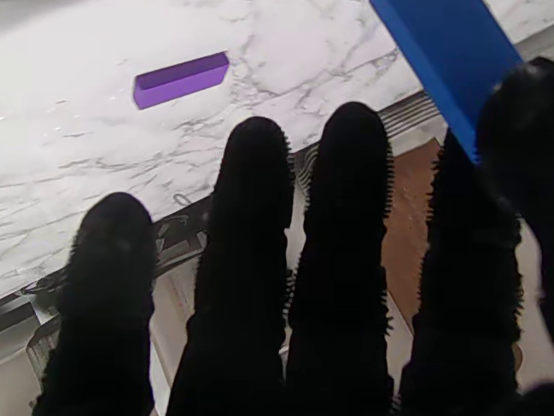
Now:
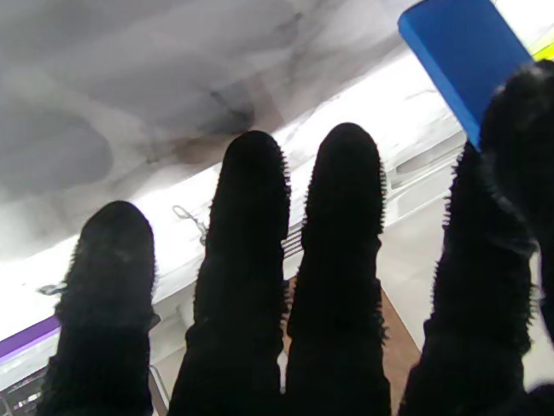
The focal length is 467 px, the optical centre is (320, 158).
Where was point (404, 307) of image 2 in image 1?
hidden
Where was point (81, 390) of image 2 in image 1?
on the gripper
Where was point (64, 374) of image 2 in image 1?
on the gripper
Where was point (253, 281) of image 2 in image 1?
on the gripper
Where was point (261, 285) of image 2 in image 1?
on the gripper
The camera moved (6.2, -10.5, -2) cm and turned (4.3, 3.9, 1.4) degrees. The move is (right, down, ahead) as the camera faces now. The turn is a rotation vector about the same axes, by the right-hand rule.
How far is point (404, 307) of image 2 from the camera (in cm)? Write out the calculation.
Match in image 1: hidden, so can't triangulate
Depth by eye ~ 66.7 cm
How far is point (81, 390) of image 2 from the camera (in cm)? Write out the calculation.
Match in image 1: it moves with the camera, so can't triangulate
Depth by eye ~ 9.0 cm
